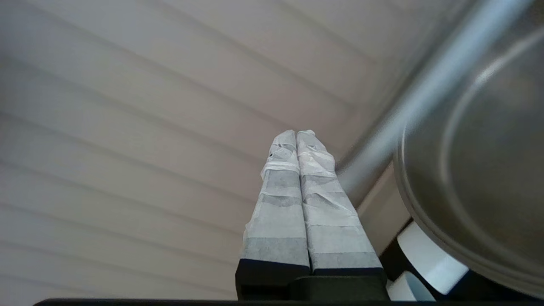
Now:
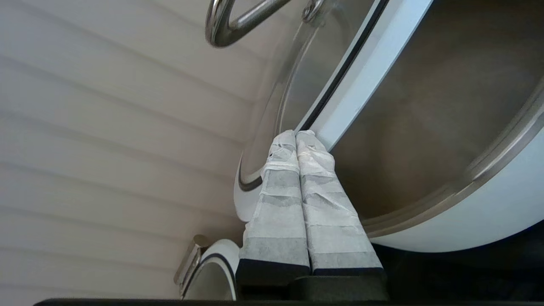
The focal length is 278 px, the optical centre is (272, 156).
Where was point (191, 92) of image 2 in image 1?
[298, 94]
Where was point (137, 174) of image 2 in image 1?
[232, 173]
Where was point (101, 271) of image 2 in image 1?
[185, 262]
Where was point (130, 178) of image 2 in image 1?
[225, 176]
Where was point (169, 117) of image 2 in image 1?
[272, 119]
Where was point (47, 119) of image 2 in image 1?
[159, 113]
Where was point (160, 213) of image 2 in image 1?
[247, 213]
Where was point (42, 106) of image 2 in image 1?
[156, 100]
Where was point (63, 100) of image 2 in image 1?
[175, 96]
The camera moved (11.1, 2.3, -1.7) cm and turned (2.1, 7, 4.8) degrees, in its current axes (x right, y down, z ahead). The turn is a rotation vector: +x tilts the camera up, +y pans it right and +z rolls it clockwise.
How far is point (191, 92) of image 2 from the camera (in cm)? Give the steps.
Same point in image 1: (298, 94)
Lens distortion: small
Corrected for the turn = (298, 94) rotated by (-2.1, -7, -4.8) degrees = (259, 104)
Shift in x = 259 - 191 = 68 px
Pixels from centre = 259 - 272 = -13 px
Depth = (focal length * move right - pixels from centre * move ahead) / shift = (278 * 11.1 - (-13) * (-1.7)) / 68 = (3085.8 - 22.1) / 68 = 3063.7 / 68 = 45.1 cm
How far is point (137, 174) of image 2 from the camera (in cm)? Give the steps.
Same point in image 1: (232, 173)
Lens distortion: small
Corrected for the turn = (232, 173) rotated by (-2.1, -7, -4.8) degrees = (198, 189)
Shift in x = 198 - 137 = 61 px
Pixels from centre = 198 - 272 = -74 px
Depth = (focal length * move right - pixels from centre * move ahead) / shift = (278 * 11.1 - (-74) * (-1.7)) / 61 = (3085.8 - 125.8) / 61 = 2960 / 61 = 48.5 cm
